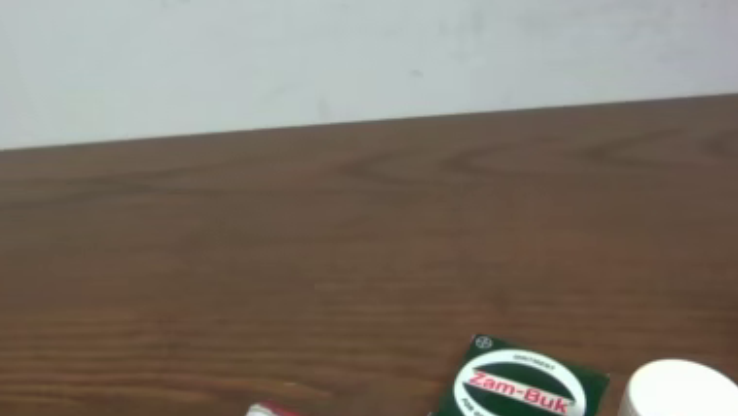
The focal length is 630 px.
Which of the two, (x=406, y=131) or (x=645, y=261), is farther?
(x=406, y=131)

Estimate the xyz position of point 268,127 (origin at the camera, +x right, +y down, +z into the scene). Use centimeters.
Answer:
(-10.2, -8.0, 63.2)

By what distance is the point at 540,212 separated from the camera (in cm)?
45.6

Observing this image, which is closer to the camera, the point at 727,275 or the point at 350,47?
the point at 727,275

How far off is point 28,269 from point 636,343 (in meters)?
0.40

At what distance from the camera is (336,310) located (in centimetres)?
37.7

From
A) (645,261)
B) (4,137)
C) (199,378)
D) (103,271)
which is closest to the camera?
(199,378)

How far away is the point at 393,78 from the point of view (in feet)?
1.99

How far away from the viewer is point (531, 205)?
1.534 feet

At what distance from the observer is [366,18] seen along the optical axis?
22.77 inches

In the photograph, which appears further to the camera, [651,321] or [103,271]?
[103,271]

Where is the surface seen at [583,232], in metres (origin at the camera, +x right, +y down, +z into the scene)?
(0.142, 0.017, 0.433)

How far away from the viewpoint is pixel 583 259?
1.328 feet

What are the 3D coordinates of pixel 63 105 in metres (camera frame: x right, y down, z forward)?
(-0.313, -0.104, 0.624)

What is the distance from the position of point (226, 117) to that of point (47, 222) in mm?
205

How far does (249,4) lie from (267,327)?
13.06 inches

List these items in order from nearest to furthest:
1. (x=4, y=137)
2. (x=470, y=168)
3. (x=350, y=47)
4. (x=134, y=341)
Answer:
(x=134, y=341), (x=470, y=168), (x=350, y=47), (x=4, y=137)

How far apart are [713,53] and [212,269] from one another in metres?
0.48

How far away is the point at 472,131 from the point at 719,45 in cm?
22.8

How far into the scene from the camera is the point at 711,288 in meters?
0.37

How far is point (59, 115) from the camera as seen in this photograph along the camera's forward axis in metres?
0.63

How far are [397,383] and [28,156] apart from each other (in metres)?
0.49

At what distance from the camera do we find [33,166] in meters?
0.60
